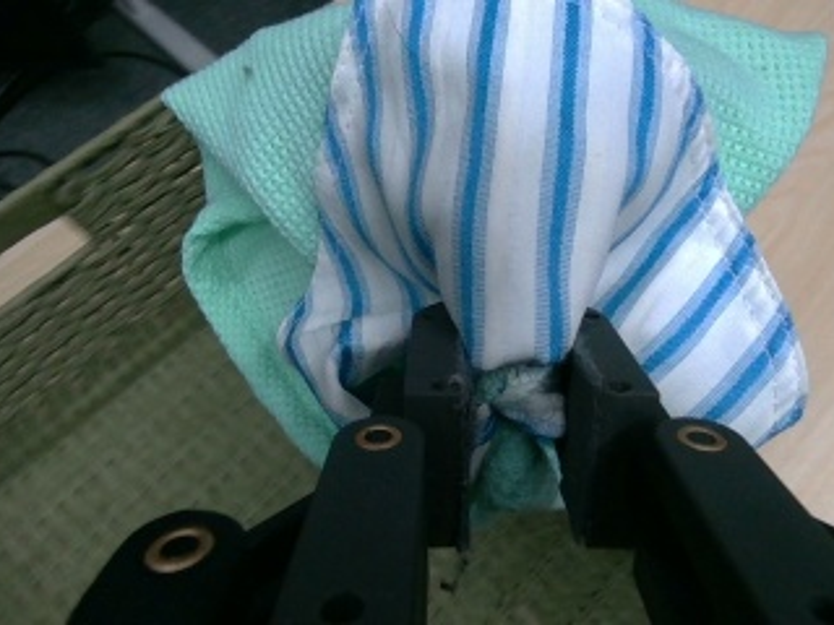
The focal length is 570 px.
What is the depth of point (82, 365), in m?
0.332
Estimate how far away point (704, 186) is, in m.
0.100
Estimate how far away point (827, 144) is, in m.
0.365
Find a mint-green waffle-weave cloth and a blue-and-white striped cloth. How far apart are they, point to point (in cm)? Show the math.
Mint-green waffle-weave cloth: pixel (246, 105), depth: about 10.3 cm
Blue-and-white striped cloth: pixel (527, 201), depth: about 8.3 cm
Offset in the image plane: about 5.3 cm
Depth offset = 10.3 - 8.3 = 2.0 cm
Straight-line distance = sqrt(offset in the image plane^2 + depth offset^2) = sqrt(5.3^2 + 2.0^2) = 5.7 cm
